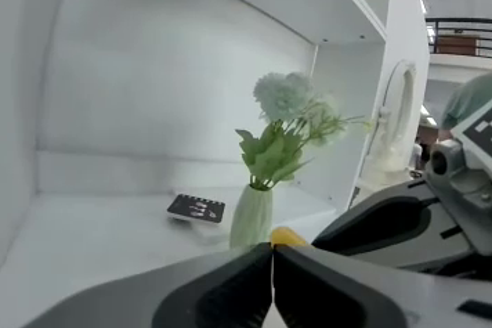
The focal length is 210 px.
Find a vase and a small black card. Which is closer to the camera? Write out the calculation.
Vase: pixel (252, 219), depth ≈ 26.3 cm
Small black card: pixel (191, 208), depth ≈ 37.2 cm
Comparison: 26.3 < 37.2
Answer: vase
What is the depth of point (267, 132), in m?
0.26
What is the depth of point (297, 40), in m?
0.62
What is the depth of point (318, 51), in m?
0.66
